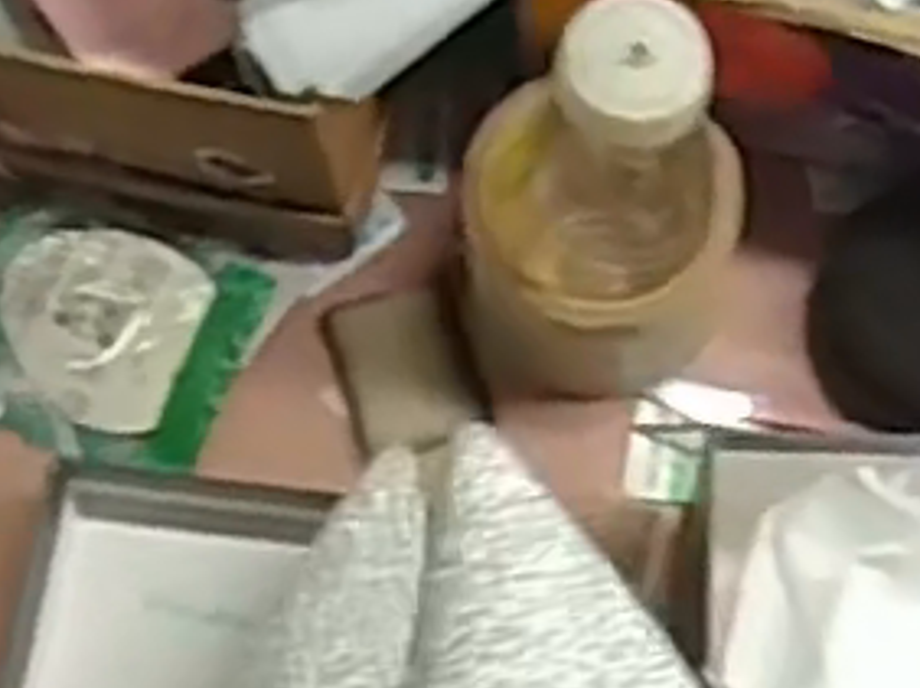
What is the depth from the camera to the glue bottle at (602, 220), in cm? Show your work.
Edge pixels: (602, 0), (602, 398)
Physical span parallel to the image plane ≈ 12.5 cm
Span in the image = 398 - 0 = 398 px
Focal length ≈ 1860 px
Depth = focal length · physical span / span in the image = 1860 · 12.5 / 398 = 58.4 cm
